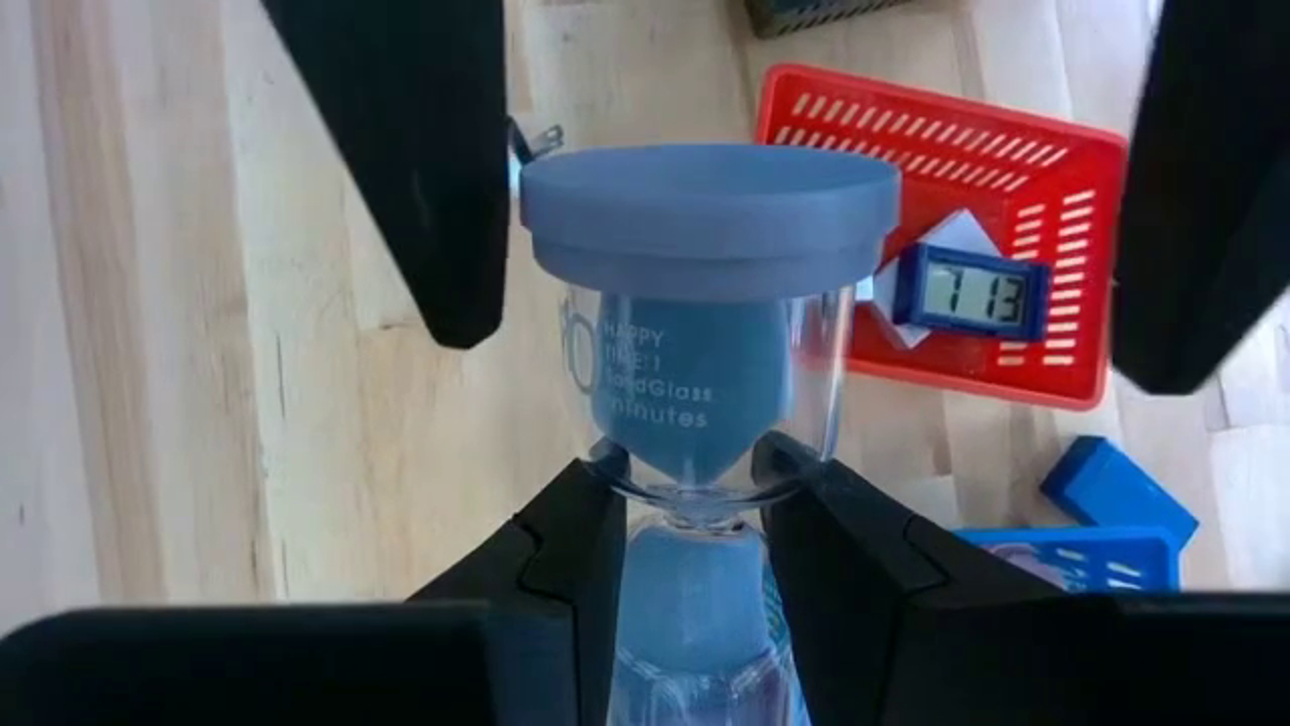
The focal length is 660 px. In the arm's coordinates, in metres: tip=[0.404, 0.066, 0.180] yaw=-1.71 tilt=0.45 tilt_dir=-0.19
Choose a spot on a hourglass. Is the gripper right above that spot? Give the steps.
Hourglass: pixel (706, 384)
Where the gripper would land: (704, 469)
Offset right in the image ≈ -0.004 m
Offset up in the image ≈ 0.012 m
Image right, in the arm's axes = (cos(yaw), sin(yaw)) = (cos(-1.71), sin(-1.71)) = (-0.139, -0.990)
Image up, in the arm's axes = (-sin(yaw), cos(yaw)) = (0.990, -0.139)
Move = offset right × image right + offset up × image up = -0.004 × (-0.139, -0.990) + 0.012 × (0.990, -0.139) = (0.012, 0.002) m
New position = tip + move = (0.404, 0.066) + (0.012, 0.002) = (0.416, 0.068) m
Distance to move = √(0.012² + 0.002²) = 0.012 m
Lined up (within 0.02 m)? 0.012 < 0.02, so yes
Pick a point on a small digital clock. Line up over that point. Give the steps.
Small digital clock: pixel (968, 287)
Where the gripper would land: (704, 469)
Offset right in the image ≈ 0.135 m
Offset up in the image ≈ 0.063 m
Image right, in the arm's axes = (cos(yaw), sin(yaw)) = (cos(-1.71), sin(-1.71)) = (-0.139, -0.990)
Image up, in the arm's axes = (-sin(yaw), cos(yaw)) = (0.990, -0.139)
Move = offset right × image right + offset up × image up = 0.135 × (-0.139, -0.990) + 0.063 × (0.990, -0.139) = (0.044, -0.142) m
New position = tip + move = (0.404, 0.066) + (0.044, -0.142) = (0.448, -0.076) m
Distance to move = √(0.044² + (-0.142)²) = 0.149 m
Lined up already (within 0.02 m)? 0.149 ≥ 0.02, so no
